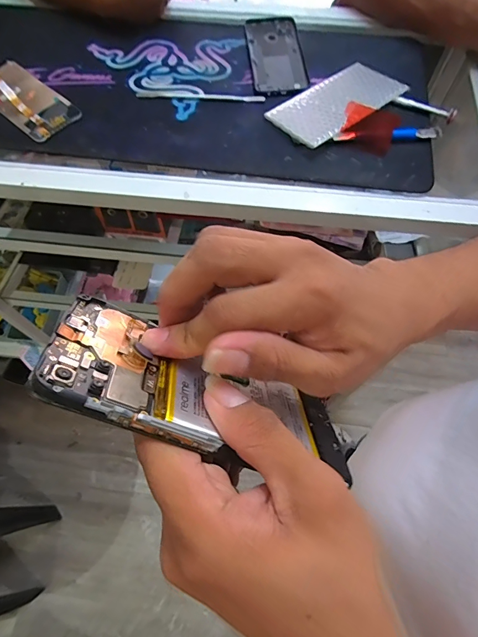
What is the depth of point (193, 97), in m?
0.484
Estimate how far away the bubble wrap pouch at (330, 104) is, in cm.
47.5
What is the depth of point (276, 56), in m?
0.525
